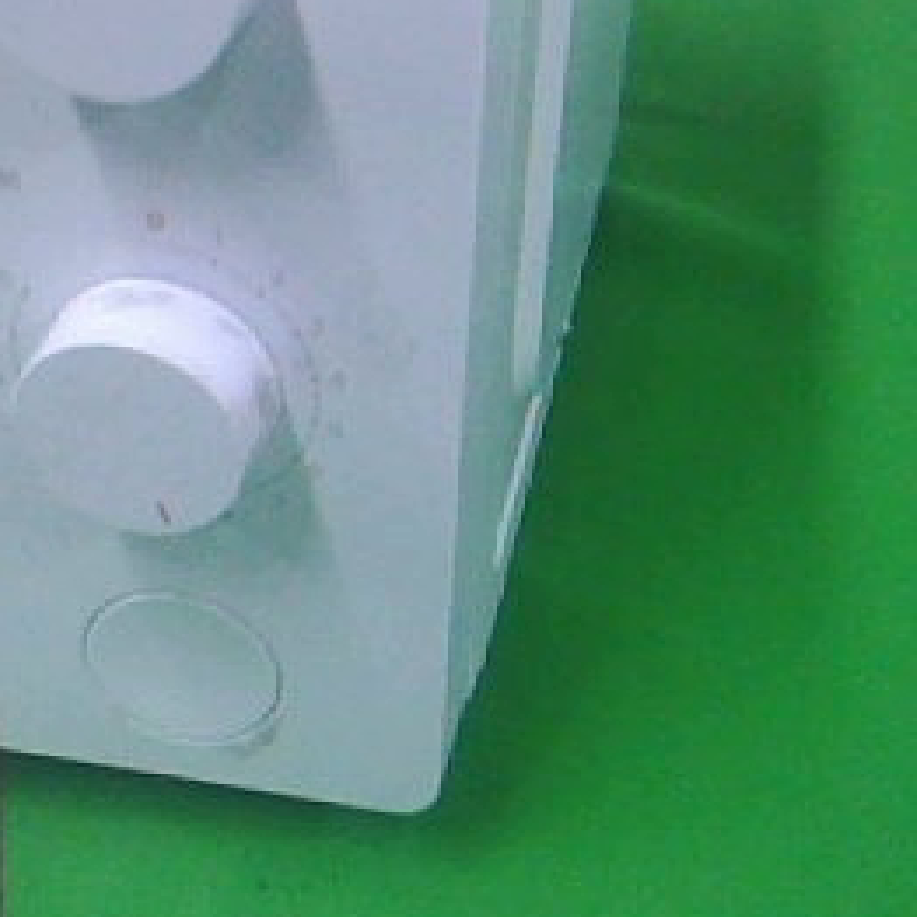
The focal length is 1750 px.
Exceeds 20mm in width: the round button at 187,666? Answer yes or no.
yes
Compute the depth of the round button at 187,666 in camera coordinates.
300mm
